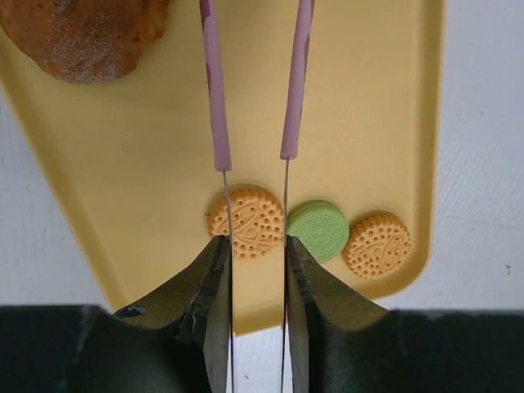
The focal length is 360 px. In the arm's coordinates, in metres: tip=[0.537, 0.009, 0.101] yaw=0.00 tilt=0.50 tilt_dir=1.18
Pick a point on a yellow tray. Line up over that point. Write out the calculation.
Yellow tray: pixel (117, 134)
Where the gripper would land: (236, 179)
Gap right in the image ~ -0.065 m
Gap up in the image ~ 0.031 m
Image right, in the arm's axes = (cos(yaw), sin(yaw)) = (cos(0.00), sin(0.00)) = (1.000, 0.000)
Image up, in the arm's axes = (-sin(yaw), cos(yaw)) = (0.000, 1.000)
Move = gap right * image right + gap up * image up = -0.065 * (1.000, 0.000) + 0.031 * (0.000, 1.000) = (-0.065, 0.031) m
Target = tip + move = (0.537, 0.009) + (-0.065, 0.031) = (0.472, 0.040) m
Distance to move = sqrt((-0.065)**2 + 0.031**2) = 0.072 m
Lined up already (within 0.02 m)? 0.072 >= 0.02, so no
